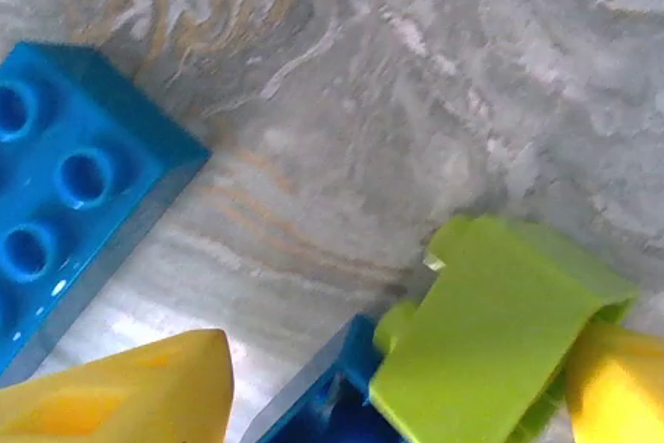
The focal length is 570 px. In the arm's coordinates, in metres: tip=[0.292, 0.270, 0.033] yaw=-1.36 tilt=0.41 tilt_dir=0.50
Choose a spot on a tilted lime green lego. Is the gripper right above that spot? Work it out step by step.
Tilted lime green lego: pixel (500, 335)
Going straight down, the gripper lands at: (398, 353)
Offset right in the picture ≈ 0.016 m
Offset up in the picture ≈ 0.009 m
Picture right, in the arm's axes = (cos(yaw), sin(yaw)) = (cos(-1.36), sin(-1.36)) = (0.209, -0.978)
Picture up, in the arm's axes = (-sin(yaw), cos(yaw)) = (0.978, 0.209)
Move = offset right × picture right + offset up × picture up = 0.016 × (0.209, -0.978) + 0.009 × (0.978, 0.209) = (0.012, -0.014) m
Target = tip + move = (0.292, 0.270) + (0.012, -0.014) = (0.304, 0.256) m
Length of the move = √(0.012² + (-0.014)²) = 0.018 m
Lined up (within 0.02 m)? 0.018 < 0.02, so yes
